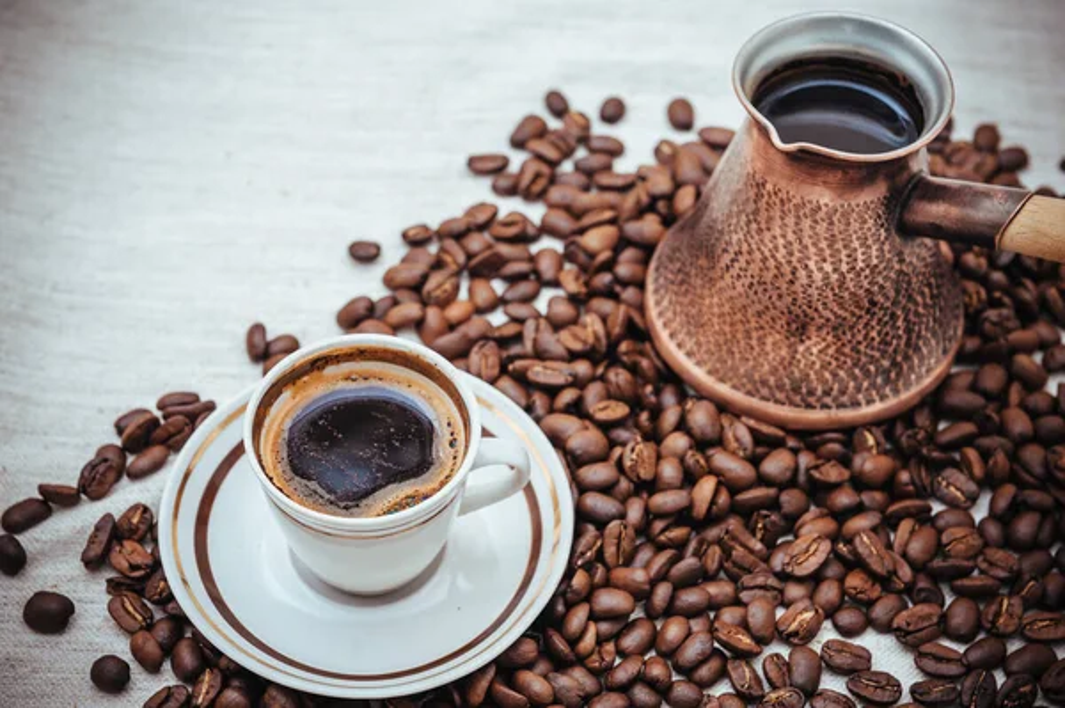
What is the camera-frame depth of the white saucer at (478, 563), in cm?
46.6
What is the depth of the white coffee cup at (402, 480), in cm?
44.8
